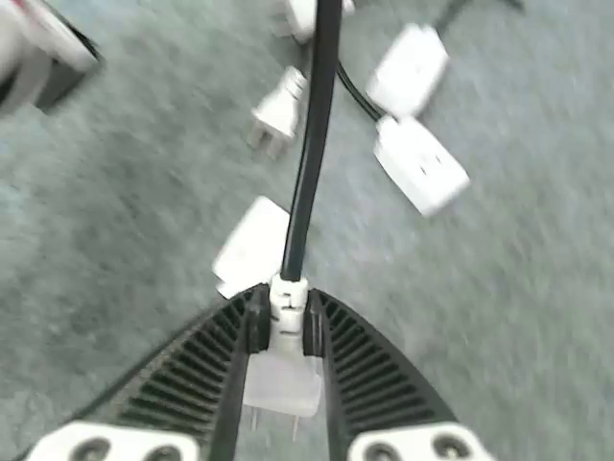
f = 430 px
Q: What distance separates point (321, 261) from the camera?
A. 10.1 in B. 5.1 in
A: A
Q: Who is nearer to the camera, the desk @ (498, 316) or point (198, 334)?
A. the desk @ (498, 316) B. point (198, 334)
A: B
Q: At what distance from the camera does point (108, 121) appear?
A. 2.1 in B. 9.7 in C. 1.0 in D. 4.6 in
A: B
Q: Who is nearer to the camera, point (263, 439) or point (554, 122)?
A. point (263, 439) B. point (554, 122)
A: A
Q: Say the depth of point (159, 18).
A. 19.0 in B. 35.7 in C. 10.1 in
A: C
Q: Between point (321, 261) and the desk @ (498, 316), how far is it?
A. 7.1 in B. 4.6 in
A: B
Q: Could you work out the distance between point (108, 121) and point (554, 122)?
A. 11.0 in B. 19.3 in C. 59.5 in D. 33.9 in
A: A
